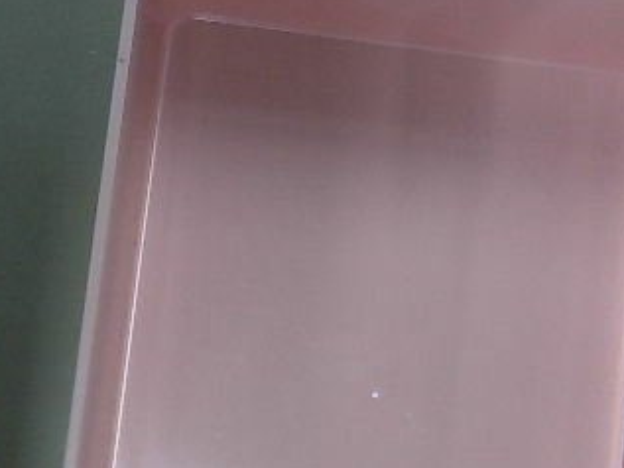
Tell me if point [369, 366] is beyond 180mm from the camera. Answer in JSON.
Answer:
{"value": true}
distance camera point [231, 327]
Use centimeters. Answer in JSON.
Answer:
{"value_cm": 39.2}
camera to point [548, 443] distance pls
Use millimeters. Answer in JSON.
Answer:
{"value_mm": 411}
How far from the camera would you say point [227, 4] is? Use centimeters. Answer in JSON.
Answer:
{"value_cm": 37.8}
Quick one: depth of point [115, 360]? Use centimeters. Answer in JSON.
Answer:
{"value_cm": 37.3}
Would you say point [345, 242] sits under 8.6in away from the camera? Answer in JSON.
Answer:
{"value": false}
